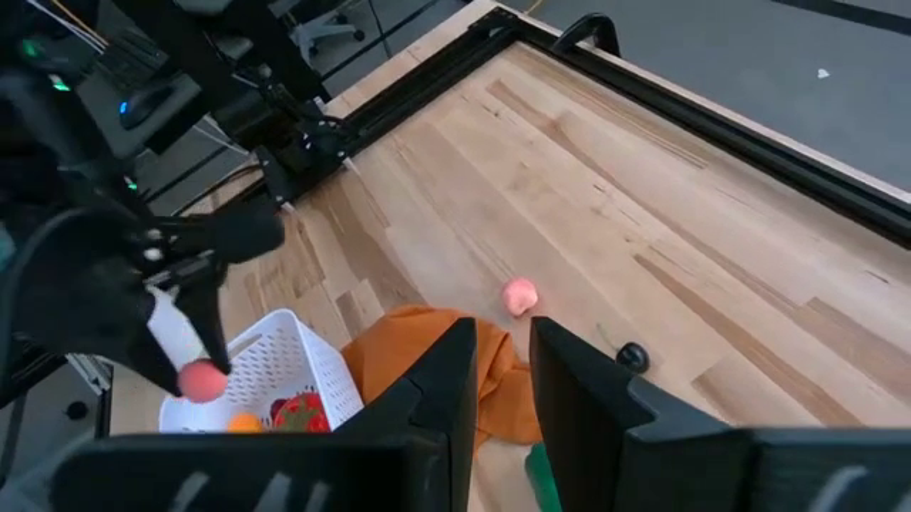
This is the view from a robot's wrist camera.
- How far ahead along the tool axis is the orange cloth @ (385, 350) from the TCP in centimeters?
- Looking down the gripper's axis, the fingertips are behind the orange cloth by 26.7 cm.
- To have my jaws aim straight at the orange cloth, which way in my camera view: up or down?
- As shown by the wrist cam, the gripper reaches the orange cloth in aim by moving down.
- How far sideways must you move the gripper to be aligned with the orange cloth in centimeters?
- The left-right offset of the orange cloth with respect to the end effector is 8.3 cm left.
